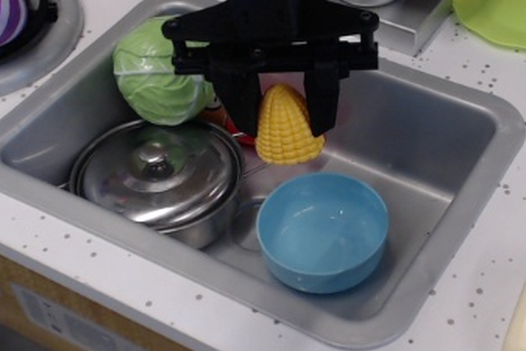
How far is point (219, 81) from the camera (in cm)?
45.4
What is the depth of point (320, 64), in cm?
44.5
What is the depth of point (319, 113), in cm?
47.0
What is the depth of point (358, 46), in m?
0.456
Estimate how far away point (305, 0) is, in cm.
45.2
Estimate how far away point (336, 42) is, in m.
0.448
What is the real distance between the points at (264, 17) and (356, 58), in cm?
5.1
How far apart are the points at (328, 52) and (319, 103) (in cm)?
2.9
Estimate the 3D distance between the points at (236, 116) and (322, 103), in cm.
4.5
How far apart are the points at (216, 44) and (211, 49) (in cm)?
0.4
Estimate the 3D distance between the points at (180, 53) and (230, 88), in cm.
2.9
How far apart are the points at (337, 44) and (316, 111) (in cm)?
3.6
